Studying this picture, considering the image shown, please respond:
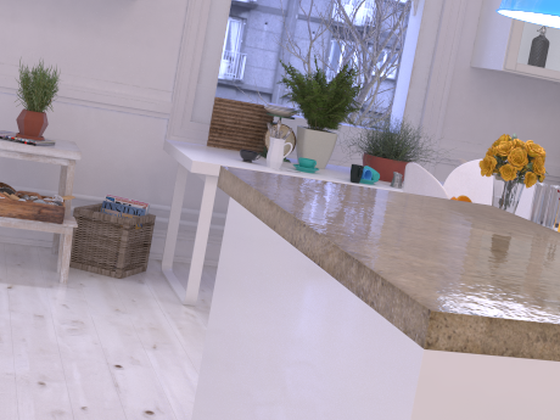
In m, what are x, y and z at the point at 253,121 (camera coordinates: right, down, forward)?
(-0.12, -0.42, 5.18)

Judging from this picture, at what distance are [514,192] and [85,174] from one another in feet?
7.68

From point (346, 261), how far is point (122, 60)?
156 inches

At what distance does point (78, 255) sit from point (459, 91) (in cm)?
220

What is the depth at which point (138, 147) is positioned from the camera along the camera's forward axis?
17.7 ft

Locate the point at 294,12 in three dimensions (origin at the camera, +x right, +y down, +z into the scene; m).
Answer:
(0.12, -1.62, 8.87)

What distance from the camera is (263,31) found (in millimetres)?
8832

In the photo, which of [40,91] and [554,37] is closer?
[40,91]

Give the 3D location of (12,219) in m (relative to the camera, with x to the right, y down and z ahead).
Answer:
(-1.08, 0.04, 4.52)

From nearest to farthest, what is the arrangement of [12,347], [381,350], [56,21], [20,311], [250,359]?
1. [381,350]
2. [250,359]
3. [12,347]
4. [20,311]
5. [56,21]

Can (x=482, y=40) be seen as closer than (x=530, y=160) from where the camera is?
No

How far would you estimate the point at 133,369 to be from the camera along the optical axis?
362 centimetres

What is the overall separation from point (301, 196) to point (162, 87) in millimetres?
3440

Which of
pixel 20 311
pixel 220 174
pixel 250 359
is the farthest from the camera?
pixel 20 311

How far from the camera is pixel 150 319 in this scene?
429 centimetres

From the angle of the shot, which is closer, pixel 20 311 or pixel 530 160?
pixel 530 160

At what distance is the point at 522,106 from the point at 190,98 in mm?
1844

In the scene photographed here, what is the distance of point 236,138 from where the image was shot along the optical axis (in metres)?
5.18

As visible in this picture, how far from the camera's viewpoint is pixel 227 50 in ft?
28.8

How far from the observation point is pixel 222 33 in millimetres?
5421

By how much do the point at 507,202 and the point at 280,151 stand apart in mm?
1182

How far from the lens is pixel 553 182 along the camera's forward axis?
601cm

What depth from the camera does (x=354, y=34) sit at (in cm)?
738
